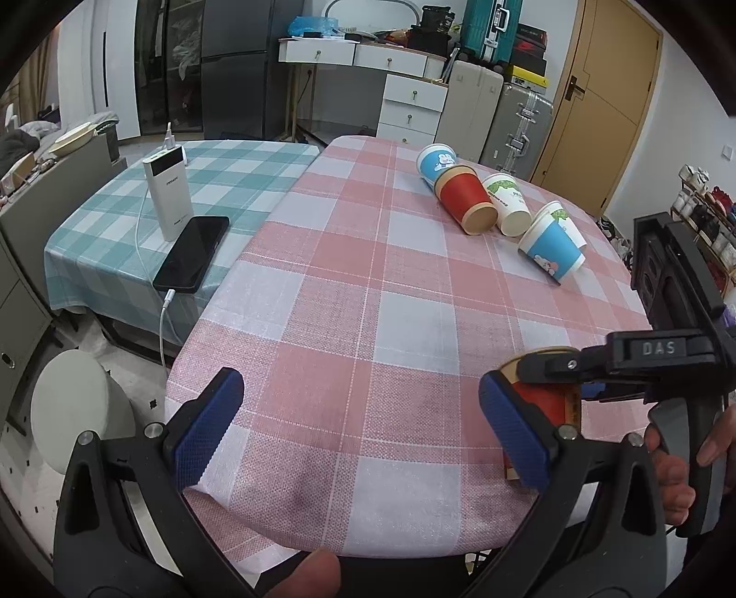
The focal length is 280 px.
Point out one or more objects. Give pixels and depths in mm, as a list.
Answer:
- phone (191, 253): 368 mm
- white power bank (168, 196): 351 mm

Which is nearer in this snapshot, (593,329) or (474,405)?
(474,405)

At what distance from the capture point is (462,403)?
0.20 metres

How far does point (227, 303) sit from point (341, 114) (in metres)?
2.09

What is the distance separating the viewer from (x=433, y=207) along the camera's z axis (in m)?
0.39

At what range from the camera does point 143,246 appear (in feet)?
1.24

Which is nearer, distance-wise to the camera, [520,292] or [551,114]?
[520,292]

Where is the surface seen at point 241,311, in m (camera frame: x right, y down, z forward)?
(-0.101, 0.018, 0.225)

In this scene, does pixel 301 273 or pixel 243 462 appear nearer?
pixel 243 462

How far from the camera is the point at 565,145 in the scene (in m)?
1.66

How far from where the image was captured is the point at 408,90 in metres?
1.28

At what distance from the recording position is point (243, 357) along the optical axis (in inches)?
7.74

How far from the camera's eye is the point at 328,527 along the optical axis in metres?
0.12

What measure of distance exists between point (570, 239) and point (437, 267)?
19.9 centimetres

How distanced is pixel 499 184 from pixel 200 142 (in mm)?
873

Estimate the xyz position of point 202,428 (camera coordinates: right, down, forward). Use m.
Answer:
(-0.051, 0.045, 0.073)

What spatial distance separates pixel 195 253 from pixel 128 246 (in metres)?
0.17

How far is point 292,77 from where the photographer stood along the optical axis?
4.926 ft
